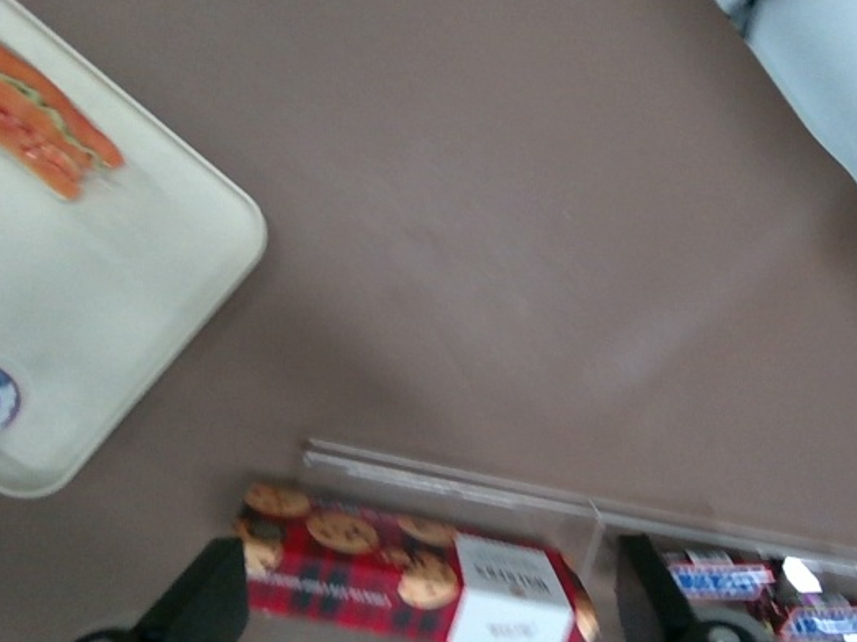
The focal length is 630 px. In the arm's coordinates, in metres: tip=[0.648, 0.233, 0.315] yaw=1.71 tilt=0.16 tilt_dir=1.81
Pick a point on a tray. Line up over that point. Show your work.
Tray: at (126, 307)
Spot straight below the gripper: (399, 348)
Offset right in the picture ~ -0.190 m
Offset up in the picture ~ 0.038 m
Picture right, in the arm's axes = (cos(yaw), sin(yaw)) = (cos(1.71), sin(1.71)) = (-0.139, 0.990)
Picture up, in the arm's axes = (-sin(yaw), cos(yaw)) = (-0.990, -0.139)
Move = offset right * picture right + offset up * picture up = -0.190 * (-0.139, 0.990) + 0.038 * (-0.990, -0.139) = (-0.011, -0.193) m
Goal = tip + move = (0.648, 0.233) + (-0.011, -0.193) = (0.637, 0.040) m
Distance to move = sqrt((-0.011)**2 + (-0.193)**2) = 0.193 m
Lined up to begin with (within 0.02 m)? 0.193 >= 0.02, so no
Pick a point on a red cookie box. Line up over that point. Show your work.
Red cookie box: at (412, 569)
Spot straight below the gripper: (399, 348)
Offset right in the picture ~ 0.001 m
Offset up in the picture ~ -0.126 m
Picture right, in the arm's axes = (cos(yaw), sin(yaw)) = (cos(1.71), sin(1.71)) = (-0.139, 0.990)
Picture up, in the arm's axes = (-sin(yaw), cos(yaw)) = (-0.990, -0.139)
Move = offset right * picture right + offset up * picture up = 0.001 * (-0.139, 0.990) + (-0.126) * (-0.990, -0.139) = (0.125, 0.019) m
Goal = tip + move = (0.648, 0.233) + (0.125, 0.019) = (0.773, 0.252) m
Distance to move = sqrt(0.125**2 + 0.019**2) = 0.126 m
Lined up to begin with (within 0.02 m)? 0.126 >= 0.02, so no
